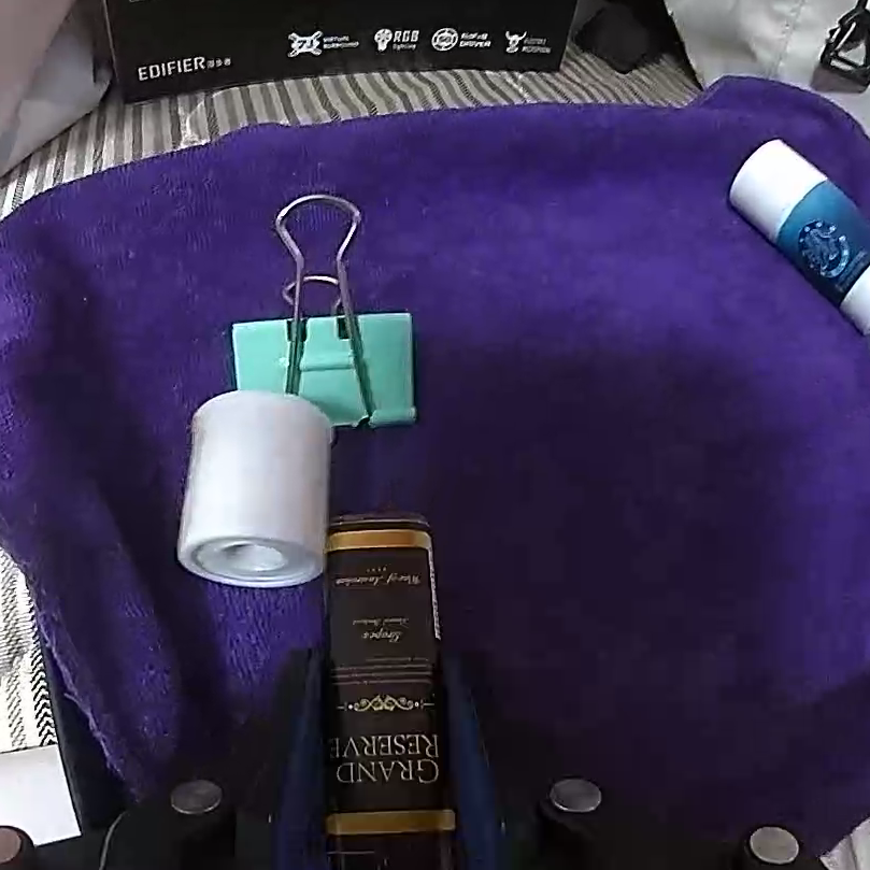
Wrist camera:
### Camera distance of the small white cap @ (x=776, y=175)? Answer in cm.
It's 18.6 cm away.

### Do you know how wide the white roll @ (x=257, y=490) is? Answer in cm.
Close to 2.7 cm.

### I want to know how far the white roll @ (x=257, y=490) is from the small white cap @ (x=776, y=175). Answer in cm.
Roughly 21.3 cm.

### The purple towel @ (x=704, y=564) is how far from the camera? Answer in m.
Somewhere near 0.146 m.

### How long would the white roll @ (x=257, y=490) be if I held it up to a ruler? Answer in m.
Looks like 0.038 m.

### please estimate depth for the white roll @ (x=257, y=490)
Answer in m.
0.119 m or so.

